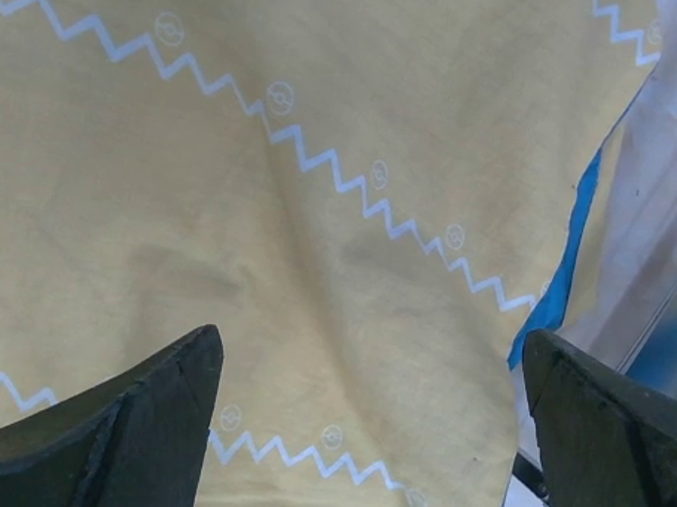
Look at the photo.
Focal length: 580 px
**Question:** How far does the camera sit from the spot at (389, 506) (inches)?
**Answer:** Its depth is about 10.7 inches.

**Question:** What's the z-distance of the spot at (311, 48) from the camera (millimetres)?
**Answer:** 207 millimetres.

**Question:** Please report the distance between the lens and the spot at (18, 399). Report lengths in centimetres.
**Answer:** I'd estimate 22.0 centimetres.

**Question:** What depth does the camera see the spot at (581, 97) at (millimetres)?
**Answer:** Approximately 254 millimetres.

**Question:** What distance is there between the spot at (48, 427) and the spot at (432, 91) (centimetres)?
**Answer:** Estimated: 20.4 centimetres.

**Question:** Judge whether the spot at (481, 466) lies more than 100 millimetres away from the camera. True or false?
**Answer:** true

